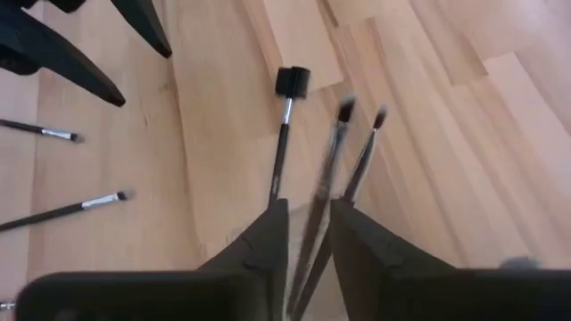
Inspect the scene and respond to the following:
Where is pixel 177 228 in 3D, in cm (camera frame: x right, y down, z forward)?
(-7.6, 4.8, 20.9)

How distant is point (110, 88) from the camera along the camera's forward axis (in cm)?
11.7

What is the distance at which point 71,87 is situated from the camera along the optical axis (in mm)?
270

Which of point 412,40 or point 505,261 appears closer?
point 505,261

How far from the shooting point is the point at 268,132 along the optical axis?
0.221 m

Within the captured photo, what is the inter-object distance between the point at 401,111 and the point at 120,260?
0.231 meters

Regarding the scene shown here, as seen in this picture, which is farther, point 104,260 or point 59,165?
point 59,165

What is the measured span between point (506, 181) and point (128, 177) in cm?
26.9

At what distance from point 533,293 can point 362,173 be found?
166mm

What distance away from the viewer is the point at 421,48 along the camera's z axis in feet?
0.724

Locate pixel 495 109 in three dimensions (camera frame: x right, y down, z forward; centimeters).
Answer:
(14.6, -3.7, 19.7)

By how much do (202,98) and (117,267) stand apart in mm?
144

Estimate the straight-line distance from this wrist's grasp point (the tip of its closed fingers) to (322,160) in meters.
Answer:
0.101

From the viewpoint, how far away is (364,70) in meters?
0.223

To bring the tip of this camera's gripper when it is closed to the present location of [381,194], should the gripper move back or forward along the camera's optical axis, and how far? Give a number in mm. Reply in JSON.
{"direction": "forward", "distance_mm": 84}

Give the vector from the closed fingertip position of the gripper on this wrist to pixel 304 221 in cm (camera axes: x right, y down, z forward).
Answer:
(0.4, 2.1, 8.7)

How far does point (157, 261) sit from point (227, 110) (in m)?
0.124

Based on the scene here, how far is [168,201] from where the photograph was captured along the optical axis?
0.217 meters

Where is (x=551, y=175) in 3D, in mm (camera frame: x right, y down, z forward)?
(168, 8, 179)

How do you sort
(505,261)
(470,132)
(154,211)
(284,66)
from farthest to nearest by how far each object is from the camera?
(284,66), (154,211), (470,132), (505,261)

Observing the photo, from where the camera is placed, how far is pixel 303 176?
205 mm

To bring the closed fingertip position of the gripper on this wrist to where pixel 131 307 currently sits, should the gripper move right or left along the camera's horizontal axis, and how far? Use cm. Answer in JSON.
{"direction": "left", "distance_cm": 2.9}

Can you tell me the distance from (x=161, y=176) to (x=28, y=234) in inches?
4.69

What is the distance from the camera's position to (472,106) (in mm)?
200

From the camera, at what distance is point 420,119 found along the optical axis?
204 mm

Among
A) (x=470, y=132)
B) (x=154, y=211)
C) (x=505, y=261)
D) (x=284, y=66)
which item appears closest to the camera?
(x=505, y=261)
